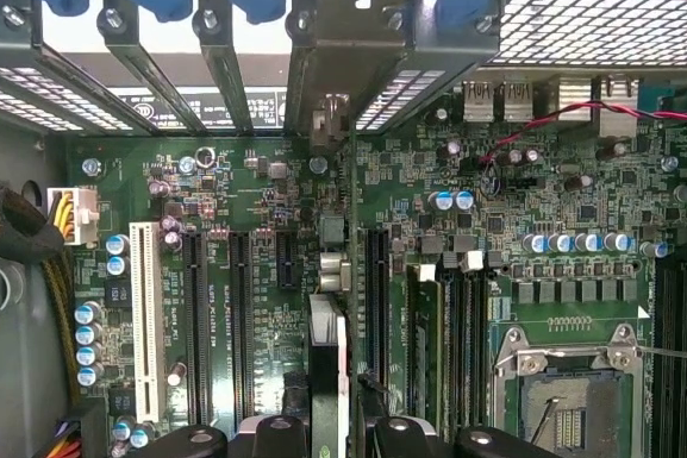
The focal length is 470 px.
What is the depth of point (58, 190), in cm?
18.3
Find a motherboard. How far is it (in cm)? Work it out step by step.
Location: (486, 271)
Edge pixels: (82, 331), (655, 282)
Size in the image = sqrt((655 - 82)**2 + (331 - 282)**2) = 575 px
Actual size ~ 26.9 cm
Distance = focal length * actual size / size in the image = 470 * 26.9 / 575 = 22.0 cm
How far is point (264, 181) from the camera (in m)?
0.211
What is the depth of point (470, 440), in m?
0.100
